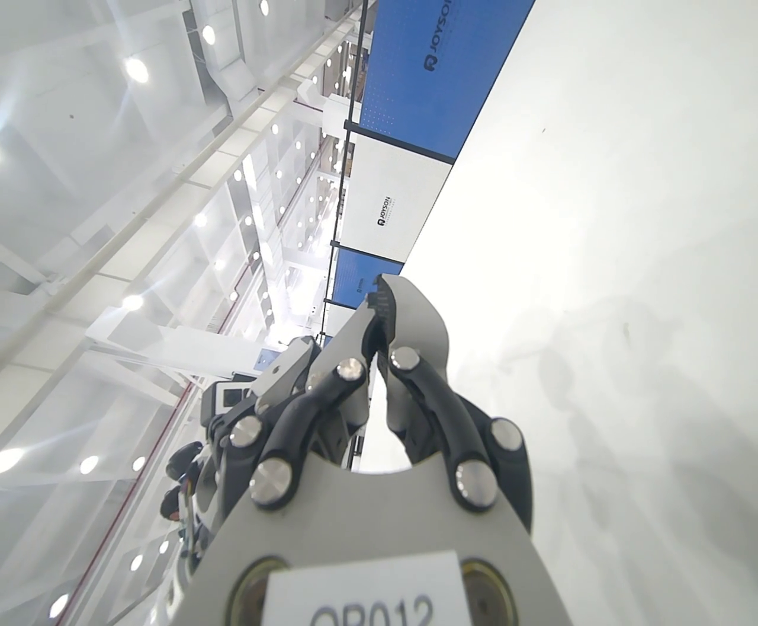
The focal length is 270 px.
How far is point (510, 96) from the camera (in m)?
0.294
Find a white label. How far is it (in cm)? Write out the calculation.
Position in the image: (419, 590)
Edges: (267, 588), (463, 588)
Size in pixels = 463 - 267 = 196 px
Actual size ≈ 3.5 cm
Distance = focal length * actual size / size in pixels = 270 * 3.5 / 196 = 4.8 cm
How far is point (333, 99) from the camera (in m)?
6.480
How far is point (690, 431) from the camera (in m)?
0.083
